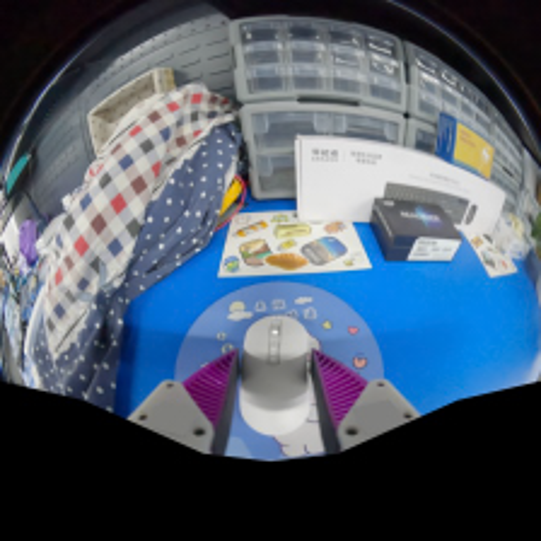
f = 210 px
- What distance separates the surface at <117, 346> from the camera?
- About 19.5 cm
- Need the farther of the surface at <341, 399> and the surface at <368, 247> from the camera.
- The surface at <368, 247>
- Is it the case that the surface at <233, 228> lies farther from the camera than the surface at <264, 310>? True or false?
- True
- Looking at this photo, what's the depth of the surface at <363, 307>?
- About 23.0 cm
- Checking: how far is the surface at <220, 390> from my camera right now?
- About 9.9 cm
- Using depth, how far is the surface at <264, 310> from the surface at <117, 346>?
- About 19.4 cm
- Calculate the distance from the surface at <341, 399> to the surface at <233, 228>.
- About 31.4 cm
